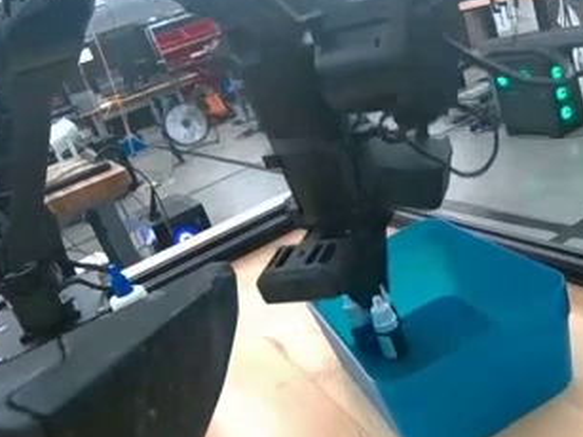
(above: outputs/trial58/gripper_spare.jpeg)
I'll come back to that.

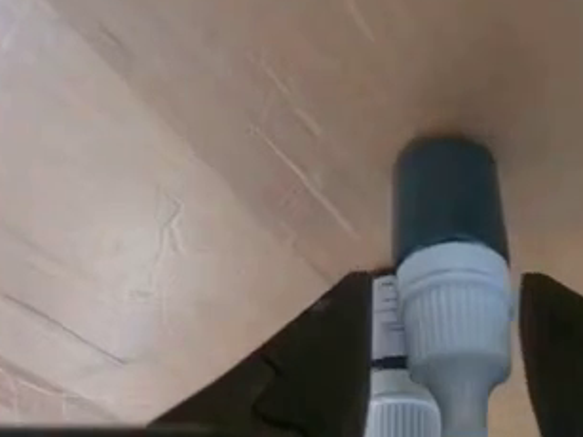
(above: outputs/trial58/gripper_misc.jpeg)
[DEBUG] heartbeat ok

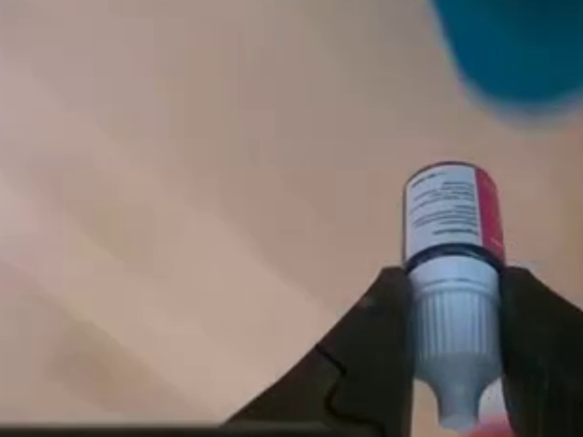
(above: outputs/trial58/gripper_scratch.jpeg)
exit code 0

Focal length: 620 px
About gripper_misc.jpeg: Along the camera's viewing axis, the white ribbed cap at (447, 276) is 90 mm out.
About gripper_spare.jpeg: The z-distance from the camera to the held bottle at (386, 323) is 459 mm.
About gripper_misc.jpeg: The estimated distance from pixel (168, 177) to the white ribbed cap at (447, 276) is 53 mm.
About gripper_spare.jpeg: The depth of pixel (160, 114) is 4565 mm.
